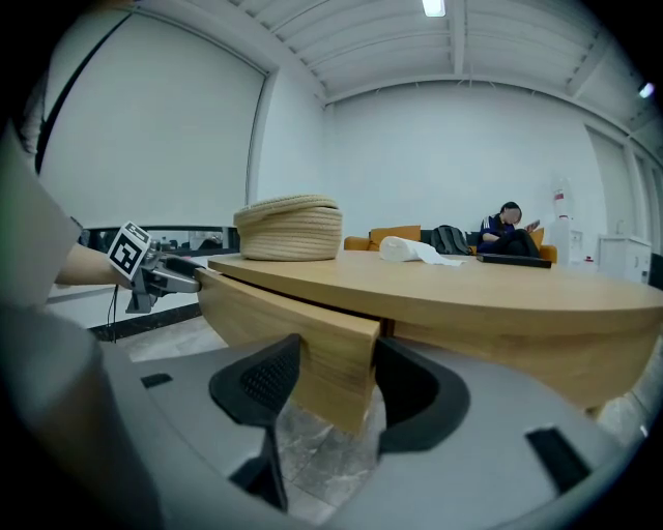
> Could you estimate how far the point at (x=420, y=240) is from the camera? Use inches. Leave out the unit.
55.4
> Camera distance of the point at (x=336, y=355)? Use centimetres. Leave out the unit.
8.7
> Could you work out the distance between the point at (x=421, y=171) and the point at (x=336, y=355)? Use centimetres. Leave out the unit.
199.4
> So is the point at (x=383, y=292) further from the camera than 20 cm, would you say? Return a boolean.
False
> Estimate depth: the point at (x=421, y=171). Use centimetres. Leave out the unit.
146.8
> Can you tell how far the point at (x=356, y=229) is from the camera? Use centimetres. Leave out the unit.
189.9
